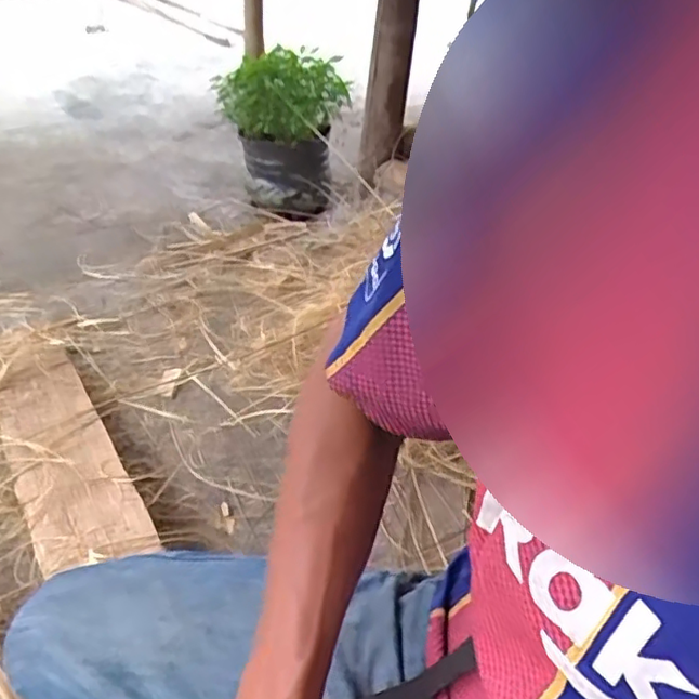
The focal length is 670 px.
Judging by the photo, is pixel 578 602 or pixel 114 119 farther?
pixel 114 119

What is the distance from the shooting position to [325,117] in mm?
1635

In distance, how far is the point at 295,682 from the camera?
1.167 feet

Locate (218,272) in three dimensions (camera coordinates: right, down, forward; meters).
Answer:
(-0.278, -0.163, 1.419)

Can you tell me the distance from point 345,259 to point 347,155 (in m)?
0.591

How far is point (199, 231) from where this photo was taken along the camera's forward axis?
1660 millimetres

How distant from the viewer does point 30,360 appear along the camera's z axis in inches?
41.16

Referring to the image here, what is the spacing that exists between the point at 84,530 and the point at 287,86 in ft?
3.907

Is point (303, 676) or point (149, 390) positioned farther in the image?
point (149, 390)

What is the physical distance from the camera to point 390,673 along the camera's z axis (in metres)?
0.471

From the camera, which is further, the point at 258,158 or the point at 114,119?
the point at 114,119

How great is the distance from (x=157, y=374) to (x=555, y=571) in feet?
3.164

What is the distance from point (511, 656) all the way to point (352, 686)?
0.619 ft

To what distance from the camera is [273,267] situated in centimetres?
143.3

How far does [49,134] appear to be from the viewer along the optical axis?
2111mm

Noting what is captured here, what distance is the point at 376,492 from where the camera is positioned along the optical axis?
40.7 cm

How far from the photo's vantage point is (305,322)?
109.7 centimetres

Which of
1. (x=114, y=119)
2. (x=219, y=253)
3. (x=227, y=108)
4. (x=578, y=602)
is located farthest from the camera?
(x=114, y=119)

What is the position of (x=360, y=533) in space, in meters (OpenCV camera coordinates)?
(0.007, 0.109, 0.397)

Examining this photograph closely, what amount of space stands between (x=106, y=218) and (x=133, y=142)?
0.517m

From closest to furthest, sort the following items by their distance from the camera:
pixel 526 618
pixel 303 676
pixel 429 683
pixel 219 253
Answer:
pixel 526 618 < pixel 303 676 < pixel 429 683 < pixel 219 253

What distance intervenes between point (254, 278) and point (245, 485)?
0.567 meters

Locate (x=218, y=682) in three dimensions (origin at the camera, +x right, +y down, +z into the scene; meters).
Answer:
(-0.094, 0.239, 0.482)
